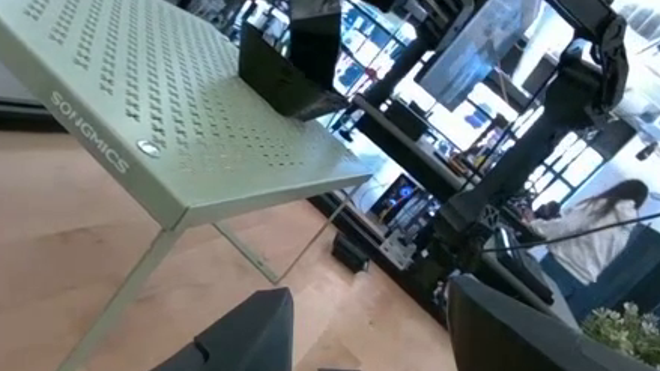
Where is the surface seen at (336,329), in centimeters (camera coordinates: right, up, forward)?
(0.6, -15.0, 50.0)

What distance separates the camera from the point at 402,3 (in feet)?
1.453

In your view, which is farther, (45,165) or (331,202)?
(331,202)

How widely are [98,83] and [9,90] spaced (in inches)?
12.82

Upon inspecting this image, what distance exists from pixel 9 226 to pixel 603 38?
65.0 cm

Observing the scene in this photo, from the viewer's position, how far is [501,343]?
0.261 ft

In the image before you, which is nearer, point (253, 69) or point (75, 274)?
point (75, 274)

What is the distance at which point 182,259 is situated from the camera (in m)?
0.418

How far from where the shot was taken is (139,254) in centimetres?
38.0

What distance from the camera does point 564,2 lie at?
563 millimetres

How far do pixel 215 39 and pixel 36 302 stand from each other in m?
0.274

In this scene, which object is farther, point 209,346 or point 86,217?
point 86,217

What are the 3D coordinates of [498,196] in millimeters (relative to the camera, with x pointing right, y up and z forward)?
(251, -16, 731)

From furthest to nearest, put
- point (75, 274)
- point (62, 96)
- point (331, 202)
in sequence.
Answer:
point (331, 202), point (75, 274), point (62, 96)

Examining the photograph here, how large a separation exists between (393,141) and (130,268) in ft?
2.950

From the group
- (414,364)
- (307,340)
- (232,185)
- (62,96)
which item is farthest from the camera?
(414,364)

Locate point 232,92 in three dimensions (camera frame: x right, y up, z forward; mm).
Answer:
(-67, 64, 336)

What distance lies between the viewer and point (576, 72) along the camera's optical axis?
2.148ft

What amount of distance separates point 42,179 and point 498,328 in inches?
15.25

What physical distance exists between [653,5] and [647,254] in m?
1.936

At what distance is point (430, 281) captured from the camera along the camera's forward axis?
75.7cm

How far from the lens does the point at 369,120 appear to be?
1.225 metres

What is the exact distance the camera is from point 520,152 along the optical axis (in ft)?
2.329
